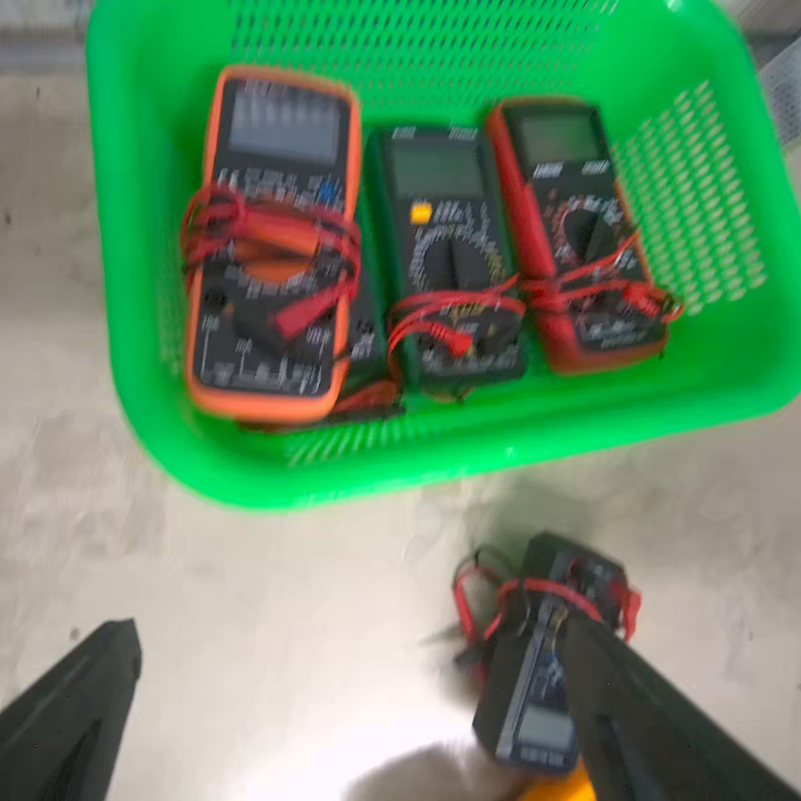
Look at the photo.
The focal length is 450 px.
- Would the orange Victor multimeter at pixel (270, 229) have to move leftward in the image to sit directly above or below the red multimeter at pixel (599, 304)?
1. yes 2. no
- 2. no
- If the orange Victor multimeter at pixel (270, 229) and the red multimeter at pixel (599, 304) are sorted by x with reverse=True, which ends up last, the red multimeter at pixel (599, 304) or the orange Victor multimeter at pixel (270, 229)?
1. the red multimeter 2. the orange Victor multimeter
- 2. the orange Victor multimeter
